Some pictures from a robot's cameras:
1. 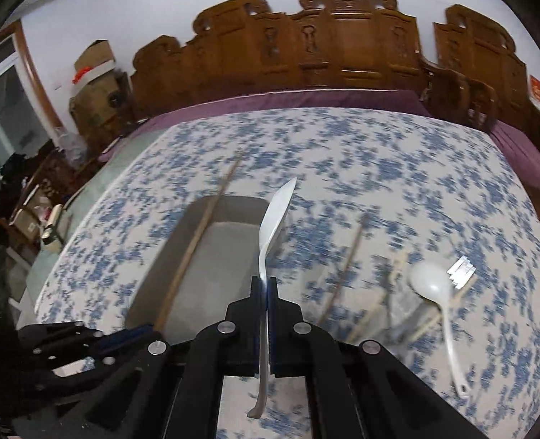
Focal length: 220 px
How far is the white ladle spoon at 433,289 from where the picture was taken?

~19.0 centimetres

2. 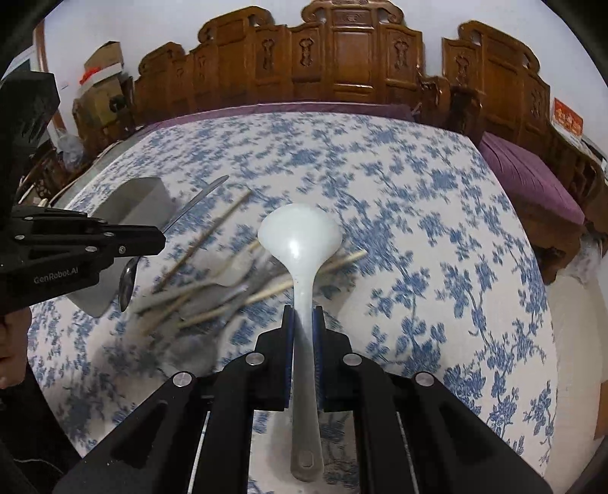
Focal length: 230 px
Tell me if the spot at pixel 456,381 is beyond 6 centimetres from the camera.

Yes

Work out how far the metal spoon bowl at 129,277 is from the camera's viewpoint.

~14.1 centimetres

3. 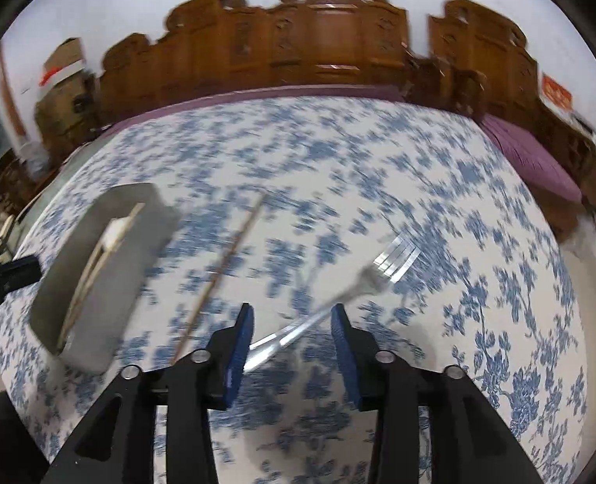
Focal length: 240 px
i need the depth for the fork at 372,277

~19.3 centimetres

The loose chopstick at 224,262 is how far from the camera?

~21.7 centimetres

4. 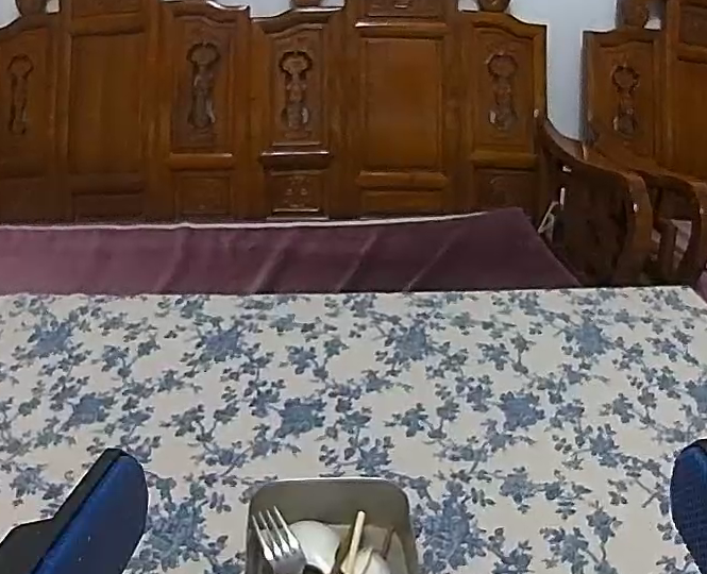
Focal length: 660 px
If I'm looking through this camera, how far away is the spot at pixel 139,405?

~67.6 centimetres

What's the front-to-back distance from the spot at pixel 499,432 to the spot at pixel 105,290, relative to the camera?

~52.6 centimetres

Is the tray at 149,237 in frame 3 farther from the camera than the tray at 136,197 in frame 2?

No

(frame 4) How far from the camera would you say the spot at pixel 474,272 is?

~125.4 centimetres

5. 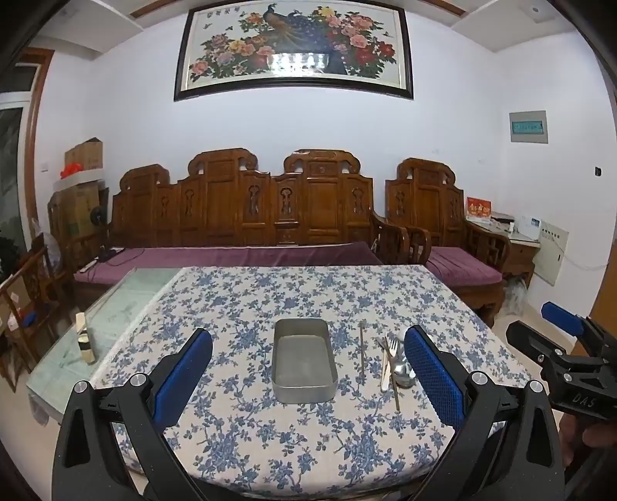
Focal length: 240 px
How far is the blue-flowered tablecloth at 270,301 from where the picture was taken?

~72.9 centimetres

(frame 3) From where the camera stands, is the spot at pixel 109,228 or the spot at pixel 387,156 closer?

The spot at pixel 109,228

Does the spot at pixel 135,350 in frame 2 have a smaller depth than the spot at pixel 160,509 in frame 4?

Yes

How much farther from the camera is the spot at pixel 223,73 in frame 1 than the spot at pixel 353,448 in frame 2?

103.9 centimetres

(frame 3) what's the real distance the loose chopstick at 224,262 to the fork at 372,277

~13.3 centimetres

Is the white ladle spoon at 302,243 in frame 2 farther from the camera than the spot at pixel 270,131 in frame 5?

No

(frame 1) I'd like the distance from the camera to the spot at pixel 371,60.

~82.7 centimetres

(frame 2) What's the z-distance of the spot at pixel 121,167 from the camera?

~50.8 centimetres

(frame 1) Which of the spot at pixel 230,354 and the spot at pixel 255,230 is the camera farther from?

The spot at pixel 255,230

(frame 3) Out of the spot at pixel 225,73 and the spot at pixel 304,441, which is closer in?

The spot at pixel 304,441

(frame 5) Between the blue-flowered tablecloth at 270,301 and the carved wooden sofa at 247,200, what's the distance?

~102.3 centimetres

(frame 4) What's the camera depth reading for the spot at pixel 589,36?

~146.1 centimetres

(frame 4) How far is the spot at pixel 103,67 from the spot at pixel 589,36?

~119.8 centimetres

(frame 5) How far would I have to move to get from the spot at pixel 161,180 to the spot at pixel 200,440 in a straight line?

~178.2 centimetres

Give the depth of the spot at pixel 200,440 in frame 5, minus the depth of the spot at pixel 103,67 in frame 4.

-115.2 centimetres

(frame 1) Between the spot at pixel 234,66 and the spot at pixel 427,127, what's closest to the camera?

The spot at pixel 427,127

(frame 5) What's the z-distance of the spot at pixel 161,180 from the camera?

~148.6 centimetres

